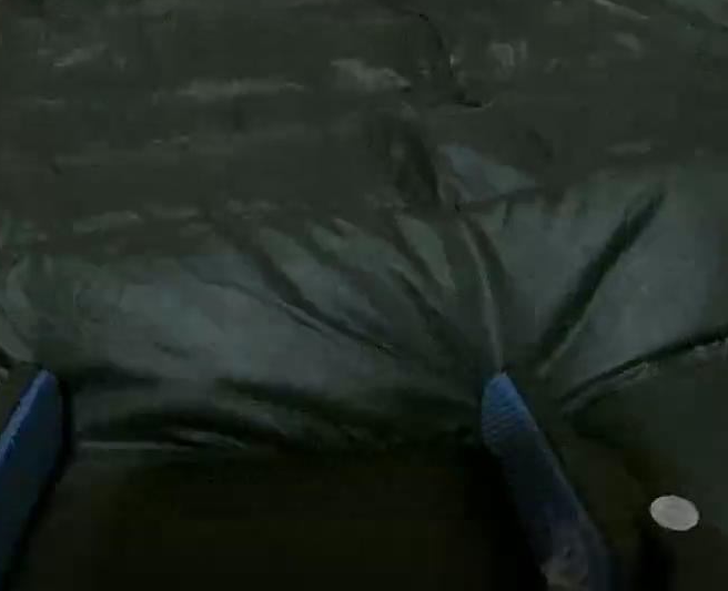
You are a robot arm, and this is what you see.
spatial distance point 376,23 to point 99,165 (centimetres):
12.4
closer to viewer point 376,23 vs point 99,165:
point 99,165
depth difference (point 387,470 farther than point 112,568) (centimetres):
3.1
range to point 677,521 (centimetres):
7.6
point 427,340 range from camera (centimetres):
13.2
